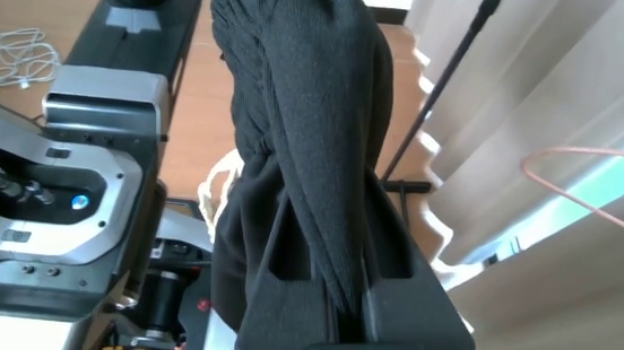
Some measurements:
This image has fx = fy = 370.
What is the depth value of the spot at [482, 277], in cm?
approximately 103.1 cm
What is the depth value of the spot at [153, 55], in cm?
approximately 51.3 cm
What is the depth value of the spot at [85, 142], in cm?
approximately 44.9 cm
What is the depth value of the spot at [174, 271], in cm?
approximately 99.8 cm
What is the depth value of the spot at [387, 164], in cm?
approximately 153.2 cm
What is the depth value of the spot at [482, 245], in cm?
approximately 110.9 cm
